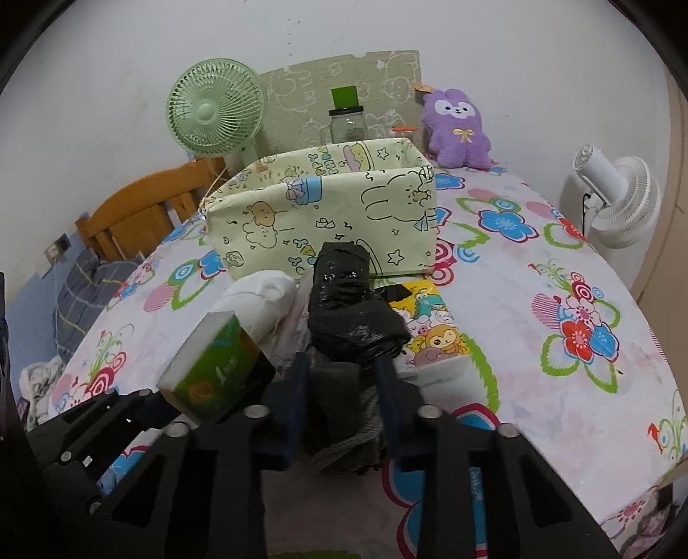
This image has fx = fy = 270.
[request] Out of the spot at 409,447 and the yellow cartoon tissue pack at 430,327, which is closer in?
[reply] the spot at 409,447
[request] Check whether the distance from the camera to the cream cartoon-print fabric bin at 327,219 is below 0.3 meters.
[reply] yes
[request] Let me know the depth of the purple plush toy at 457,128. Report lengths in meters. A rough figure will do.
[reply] around 0.42 meters
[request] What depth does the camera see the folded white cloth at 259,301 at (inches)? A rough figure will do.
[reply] around 7 inches
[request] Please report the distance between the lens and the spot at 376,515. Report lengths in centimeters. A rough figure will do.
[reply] around 10 centimeters
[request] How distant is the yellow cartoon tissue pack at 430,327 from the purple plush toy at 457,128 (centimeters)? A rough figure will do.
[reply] around 48 centimeters
